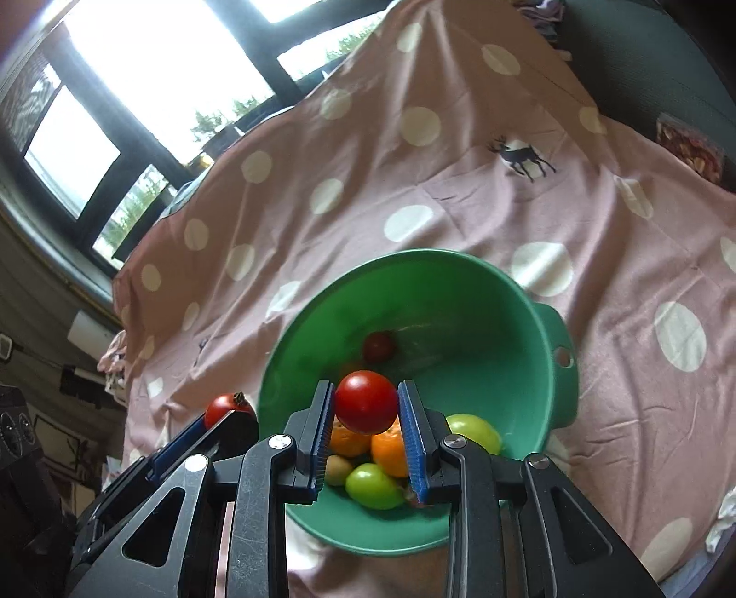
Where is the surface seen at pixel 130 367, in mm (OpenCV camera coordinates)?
(-628, 137, 552)

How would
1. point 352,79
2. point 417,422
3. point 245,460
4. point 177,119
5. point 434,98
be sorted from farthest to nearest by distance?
point 177,119
point 352,79
point 434,98
point 417,422
point 245,460

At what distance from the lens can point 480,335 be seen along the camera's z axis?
0.206 meters

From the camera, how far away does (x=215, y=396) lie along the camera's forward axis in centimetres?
35.0

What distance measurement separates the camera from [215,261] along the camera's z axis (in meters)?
0.518

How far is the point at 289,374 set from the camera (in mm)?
227

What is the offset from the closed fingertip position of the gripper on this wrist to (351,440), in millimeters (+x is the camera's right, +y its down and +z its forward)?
(-13, 55, 65)

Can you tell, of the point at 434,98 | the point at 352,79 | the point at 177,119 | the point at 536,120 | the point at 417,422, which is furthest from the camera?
the point at 177,119

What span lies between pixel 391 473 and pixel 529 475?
0.127 m

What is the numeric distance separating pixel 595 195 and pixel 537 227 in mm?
111

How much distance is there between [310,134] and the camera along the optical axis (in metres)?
0.443

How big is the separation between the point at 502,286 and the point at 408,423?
0.106m

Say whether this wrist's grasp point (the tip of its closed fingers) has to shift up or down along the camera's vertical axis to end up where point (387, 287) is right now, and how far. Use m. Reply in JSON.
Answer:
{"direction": "up", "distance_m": 0.060}

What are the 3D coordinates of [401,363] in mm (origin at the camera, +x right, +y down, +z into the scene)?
(30, 41, 242)

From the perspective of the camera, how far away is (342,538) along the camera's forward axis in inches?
4.73

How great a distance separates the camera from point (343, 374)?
0.258m

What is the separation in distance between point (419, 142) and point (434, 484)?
0.445 metres

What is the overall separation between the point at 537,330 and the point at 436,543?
115 mm

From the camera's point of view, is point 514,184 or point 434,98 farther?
point 434,98

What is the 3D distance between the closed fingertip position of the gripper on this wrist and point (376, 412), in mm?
17

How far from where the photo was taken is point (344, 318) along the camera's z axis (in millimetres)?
248

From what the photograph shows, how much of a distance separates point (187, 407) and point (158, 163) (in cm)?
104.6

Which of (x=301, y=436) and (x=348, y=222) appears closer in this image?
(x=301, y=436)

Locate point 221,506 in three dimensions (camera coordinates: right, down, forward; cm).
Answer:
(-4.5, 5.9, 6.4)

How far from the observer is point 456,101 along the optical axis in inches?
12.75

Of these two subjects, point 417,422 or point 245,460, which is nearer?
point 245,460

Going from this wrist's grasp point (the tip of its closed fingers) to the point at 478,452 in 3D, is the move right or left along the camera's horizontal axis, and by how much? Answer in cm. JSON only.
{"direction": "right", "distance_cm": 3.2}
